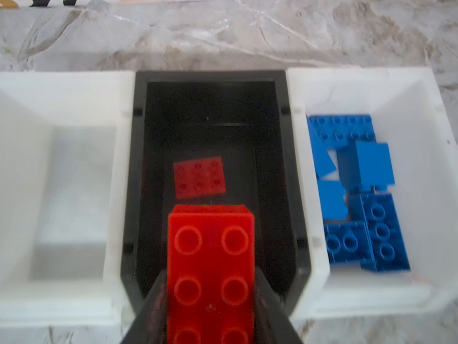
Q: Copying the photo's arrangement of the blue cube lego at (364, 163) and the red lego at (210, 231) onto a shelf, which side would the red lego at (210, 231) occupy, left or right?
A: Left
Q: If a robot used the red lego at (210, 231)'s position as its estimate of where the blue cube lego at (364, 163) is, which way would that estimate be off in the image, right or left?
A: Left
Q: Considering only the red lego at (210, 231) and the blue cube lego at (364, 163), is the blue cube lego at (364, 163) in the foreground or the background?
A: The background
